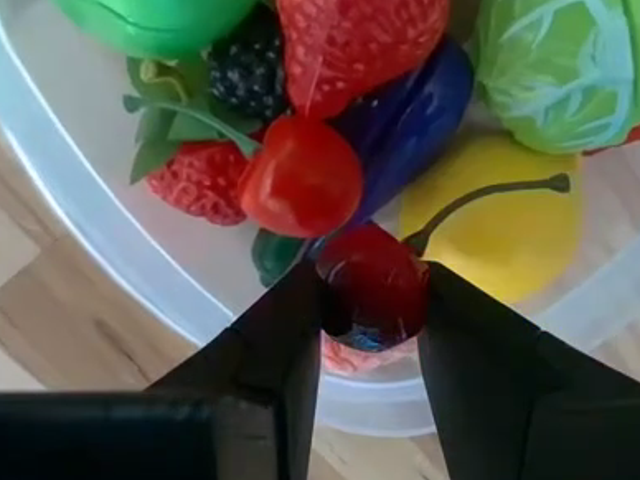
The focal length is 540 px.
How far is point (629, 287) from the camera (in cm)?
18.3
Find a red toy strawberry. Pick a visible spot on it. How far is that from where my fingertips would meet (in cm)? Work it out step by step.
Where the fingertips would meet: at (378, 289), depth ≈ 11.0 cm
Red toy strawberry: at (363, 4), depth ≈ 9.9 cm
Forward = object depth - fingertip depth = 9.9 - 11.0 = -1.1 cm
Right of the fingertips ≈ -0.4 cm
Down from the fingertips ≈ -5.5 cm
Straight-line distance = √(forward² + right² + down²) = √((-1.1)² + (-0.4)² + (-5.5)²) = 5.6 cm
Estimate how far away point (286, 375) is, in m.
0.062
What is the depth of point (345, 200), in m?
0.105
